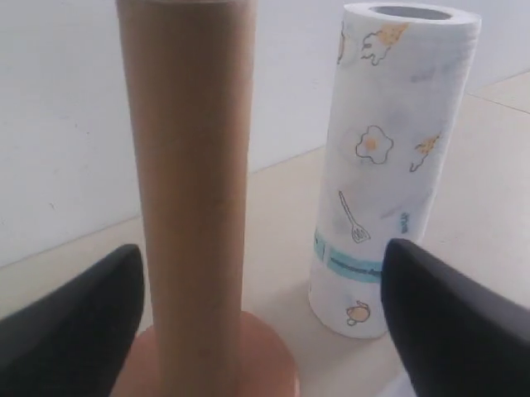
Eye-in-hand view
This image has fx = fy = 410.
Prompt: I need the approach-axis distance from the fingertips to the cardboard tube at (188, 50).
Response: About 0.041 metres

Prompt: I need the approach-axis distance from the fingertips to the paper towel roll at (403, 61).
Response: About 0.133 metres

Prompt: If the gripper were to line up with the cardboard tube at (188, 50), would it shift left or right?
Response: Left

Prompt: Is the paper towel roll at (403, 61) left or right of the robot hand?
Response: Right

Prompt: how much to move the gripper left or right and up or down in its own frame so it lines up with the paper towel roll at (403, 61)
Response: 0.075 metres right; 0.054 metres up

